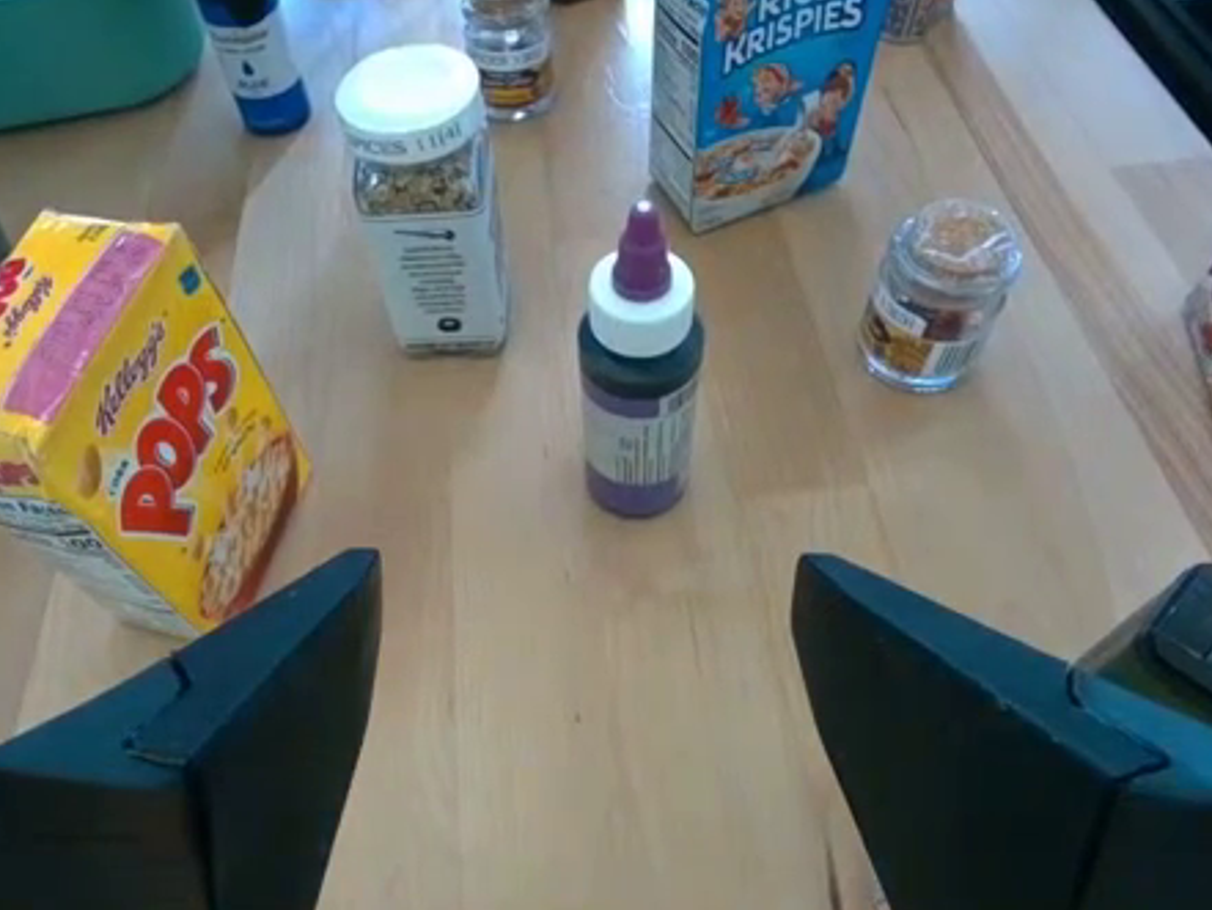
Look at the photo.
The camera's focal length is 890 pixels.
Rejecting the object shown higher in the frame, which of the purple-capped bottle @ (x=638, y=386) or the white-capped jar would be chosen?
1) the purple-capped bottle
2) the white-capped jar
1
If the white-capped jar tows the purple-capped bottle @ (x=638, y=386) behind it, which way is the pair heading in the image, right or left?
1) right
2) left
2
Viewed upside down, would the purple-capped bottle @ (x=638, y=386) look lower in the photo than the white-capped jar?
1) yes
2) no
2
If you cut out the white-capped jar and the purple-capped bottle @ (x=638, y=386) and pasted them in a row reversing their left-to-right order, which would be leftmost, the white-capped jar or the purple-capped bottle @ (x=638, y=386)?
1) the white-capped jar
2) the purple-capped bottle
2
